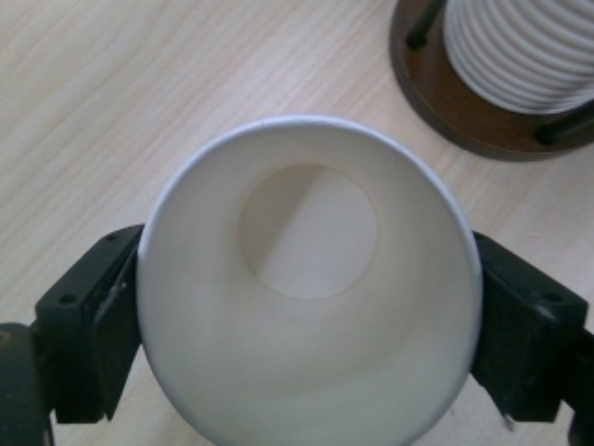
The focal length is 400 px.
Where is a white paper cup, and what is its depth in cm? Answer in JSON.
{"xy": [307, 287], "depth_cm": 12.6}
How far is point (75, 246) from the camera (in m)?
0.17
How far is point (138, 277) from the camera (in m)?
0.08
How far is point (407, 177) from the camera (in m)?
0.08
